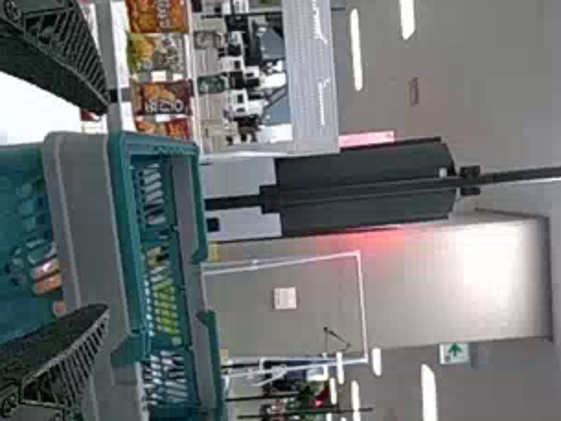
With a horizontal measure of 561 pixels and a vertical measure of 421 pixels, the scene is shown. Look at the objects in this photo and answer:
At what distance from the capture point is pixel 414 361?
177.05 inches

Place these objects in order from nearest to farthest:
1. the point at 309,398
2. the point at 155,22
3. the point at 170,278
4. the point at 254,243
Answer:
the point at 170,278 → the point at 155,22 → the point at 254,243 → the point at 309,398

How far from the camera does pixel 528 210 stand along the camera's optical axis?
8.134 ft

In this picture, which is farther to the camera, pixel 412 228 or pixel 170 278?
pixel 412 228

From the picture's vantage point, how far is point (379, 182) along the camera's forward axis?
1530 mm

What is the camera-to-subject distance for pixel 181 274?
59.8 centimetres

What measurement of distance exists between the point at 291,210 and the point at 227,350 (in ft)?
3.879

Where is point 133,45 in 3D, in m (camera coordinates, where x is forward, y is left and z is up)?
(1.509, 0.569, 0.641)

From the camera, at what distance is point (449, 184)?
1.528m

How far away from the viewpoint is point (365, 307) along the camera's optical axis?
234.7cm

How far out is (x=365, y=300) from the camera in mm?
2345

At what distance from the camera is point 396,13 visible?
4340mm

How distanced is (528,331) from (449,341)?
17.85 inches

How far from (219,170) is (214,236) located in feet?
1.269

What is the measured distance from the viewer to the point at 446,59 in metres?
3.406

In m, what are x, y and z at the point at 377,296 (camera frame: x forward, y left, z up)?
(2.339, -0.565, -0.502)

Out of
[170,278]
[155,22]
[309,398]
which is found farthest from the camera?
[309,398]

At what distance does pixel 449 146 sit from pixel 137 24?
106.45 inches

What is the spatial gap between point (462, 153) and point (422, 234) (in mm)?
1208

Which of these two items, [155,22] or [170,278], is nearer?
[170,278]

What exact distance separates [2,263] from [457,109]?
11.391 feet

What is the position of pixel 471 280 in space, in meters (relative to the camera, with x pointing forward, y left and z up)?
(2.331, -1.101, -0.403)

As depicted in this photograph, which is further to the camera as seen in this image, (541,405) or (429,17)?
(429,17)
